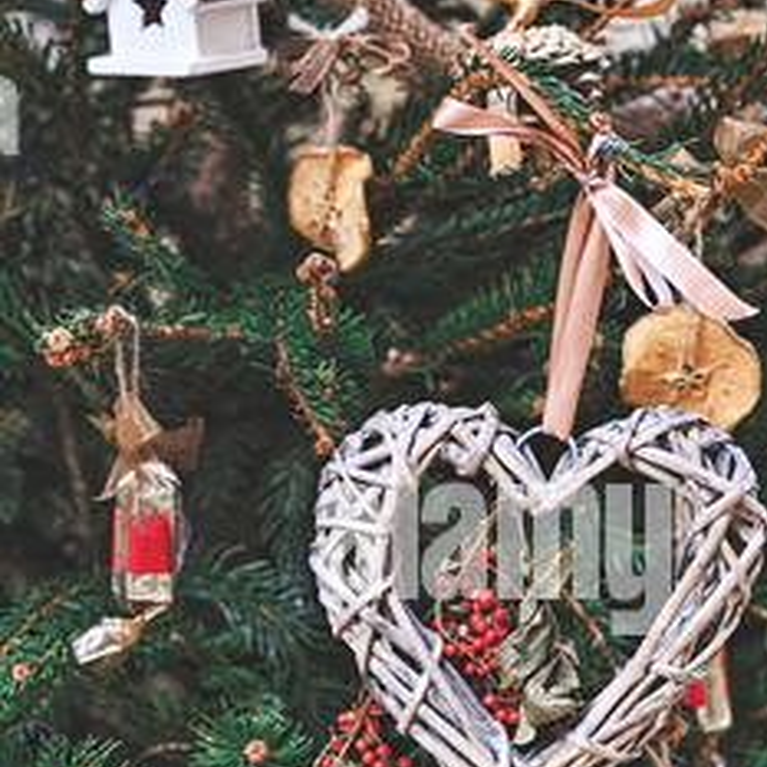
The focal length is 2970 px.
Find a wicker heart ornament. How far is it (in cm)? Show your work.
Pixel: (534, 492)
Endpoints: (334, 630), (765, 541)
Size in the image = sqrt((765 - 334)^2 + (630 - 541)^2) = 440 px
Actual size: about 17.8 cm
Depth = focal length * actual size / size in the image = 2970 * 17.8 / 440 = 120.2 cm
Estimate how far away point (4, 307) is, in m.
1.296
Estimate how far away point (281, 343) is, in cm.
126.0
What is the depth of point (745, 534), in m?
1.195
